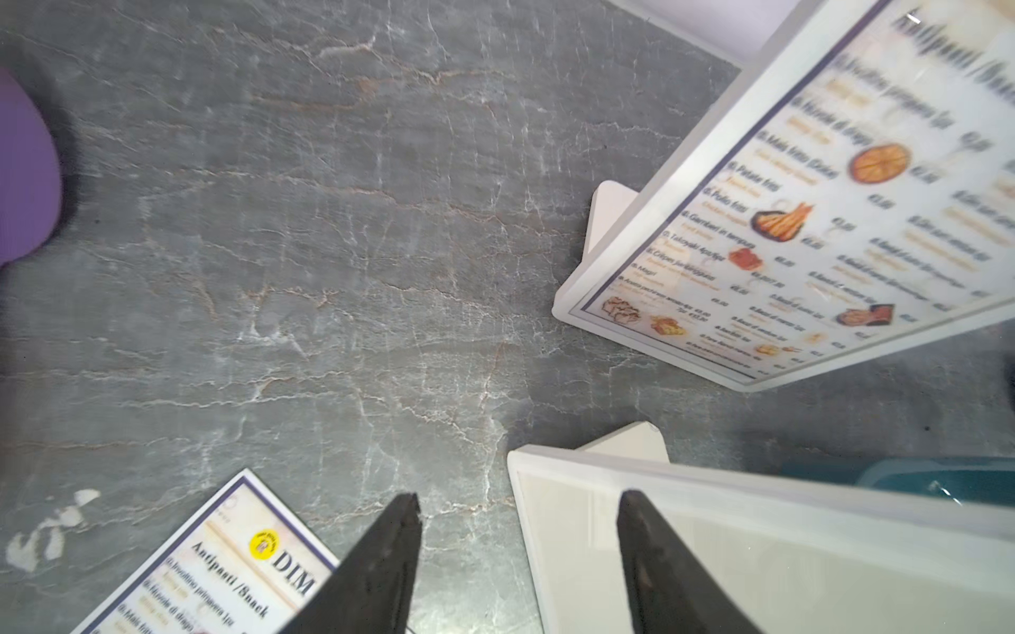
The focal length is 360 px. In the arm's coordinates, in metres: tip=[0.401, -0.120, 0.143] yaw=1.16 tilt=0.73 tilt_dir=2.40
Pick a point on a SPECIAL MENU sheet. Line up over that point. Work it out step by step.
SPECIAL MENU sheet: at (843, 234)
Where the gripper would land: (453, 449)
Error right in the picture: about 0.137 m
Error up in the picture: about 0.088 m
Picture right, in the arm's axes = (cos(yaw), sin(yaw)) = (cos(1.16), sin(1.16)) = (0.399, 0.917)
Picture up, in the arm's axes = (-sin(yaw), cos(yaw)) = (-0.917, 0.399)
Move = error right * picture right + error up * picture up = 0.137 * (0.399, 0.917) + 0.088 * (-0.917, 0.399) = (-0.026, 0.161) m
Target = tip + move = (0.401, -0.120) + (-0.026, 0.161) = (0.375, 0.041) m
Length of the move = sqrt((-0.026)^2 + 0.161^2) = 0.163 m
Lined up to begin with (within 0.02 m)? 0.163 >= 0.02, so no
